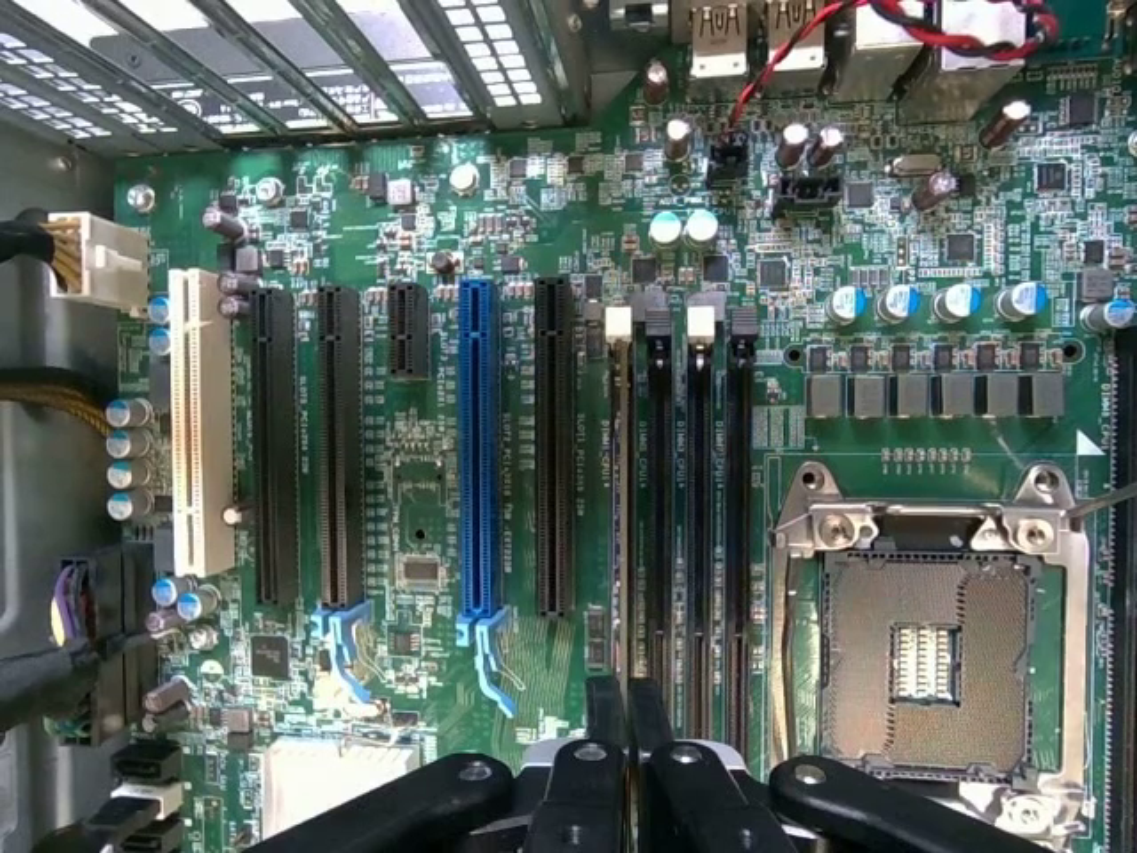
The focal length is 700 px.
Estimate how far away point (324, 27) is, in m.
0.14
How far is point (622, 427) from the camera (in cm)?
18.2
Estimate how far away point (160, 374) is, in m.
0.21
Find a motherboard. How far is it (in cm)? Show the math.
Location: (629, 395)
Opposite edges: (148, 455), (1113, 455)
Size in pixels = 1113 - 148 = 965 px
Actual size ≈ 26.5 cm
Distance from the camera = focal length * actual size / size in pixels = 700 * 26.5 / 965 = 19.2 cm
